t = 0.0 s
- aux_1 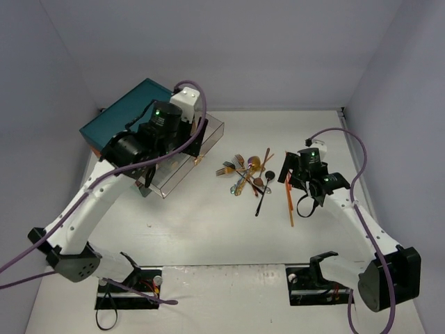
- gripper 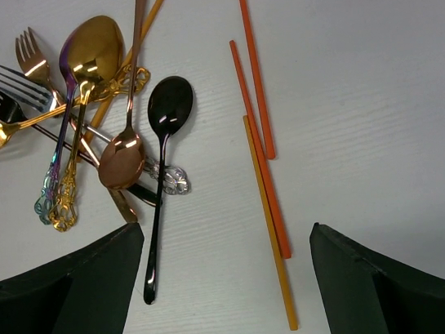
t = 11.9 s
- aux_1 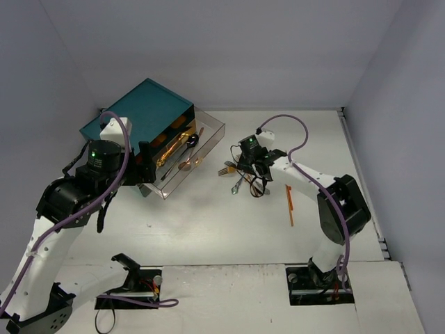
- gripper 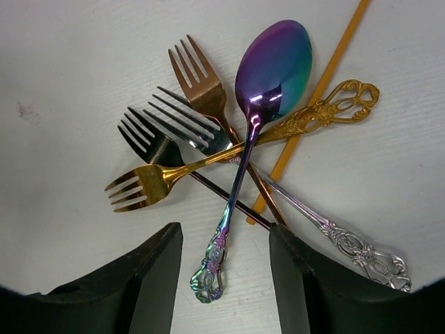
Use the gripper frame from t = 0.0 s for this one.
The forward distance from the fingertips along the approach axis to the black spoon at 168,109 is 141 millimetres.
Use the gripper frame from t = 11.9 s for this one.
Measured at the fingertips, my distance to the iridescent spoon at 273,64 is 104 millimetres.
